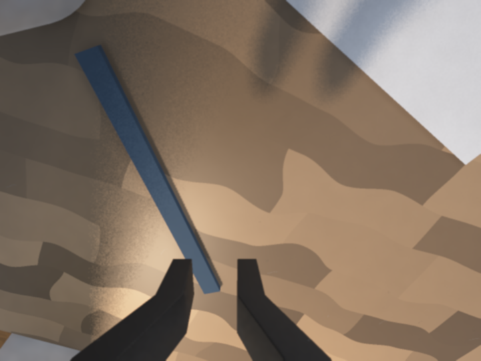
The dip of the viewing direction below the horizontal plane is 59°.
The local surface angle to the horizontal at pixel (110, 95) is 0°.
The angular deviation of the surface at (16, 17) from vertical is 3°.
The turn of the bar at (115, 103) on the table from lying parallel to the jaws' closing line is 73°.
